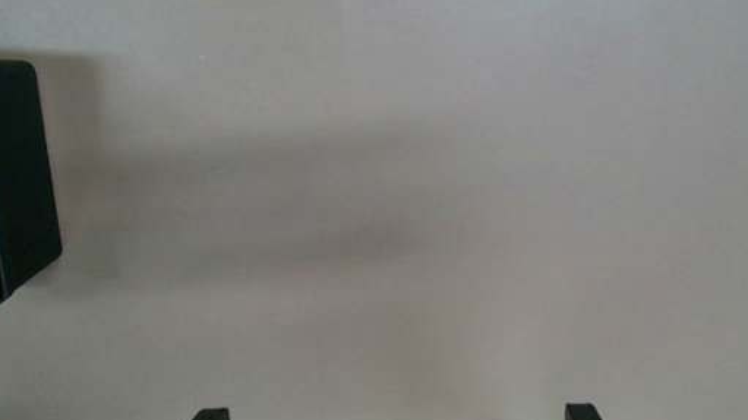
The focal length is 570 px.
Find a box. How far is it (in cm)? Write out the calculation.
Position in the image: (2, 179)
Edges: (13, 60), (13, 291)
Span in the image = 291 - 60 = 231 px
True span: about 23.3 cm
Distance from the camera = focal length * true span / span in the image = 570 * 23.3 / 231 = 57.5 cm
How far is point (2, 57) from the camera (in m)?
0.589
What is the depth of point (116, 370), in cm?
70.0
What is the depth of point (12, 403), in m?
0.719
